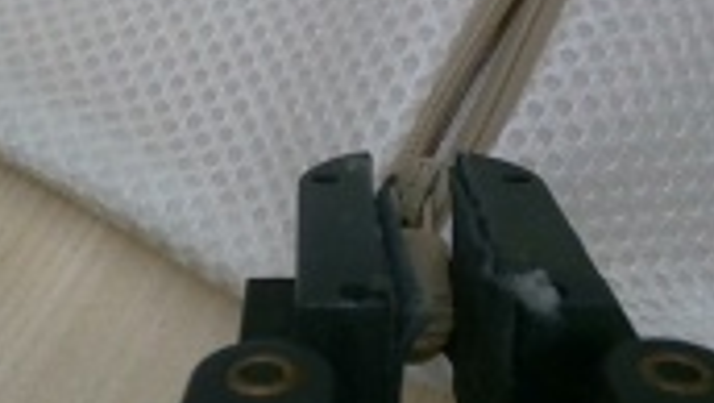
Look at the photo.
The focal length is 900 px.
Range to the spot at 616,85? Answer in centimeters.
15.3 centimeters
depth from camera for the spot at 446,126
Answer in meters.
0.157 meters
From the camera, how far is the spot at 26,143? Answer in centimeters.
15.5 centimeters
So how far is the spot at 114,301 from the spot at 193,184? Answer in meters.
0.023 meters
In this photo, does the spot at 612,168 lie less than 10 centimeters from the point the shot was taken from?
No
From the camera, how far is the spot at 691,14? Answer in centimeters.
16.3 centimeters
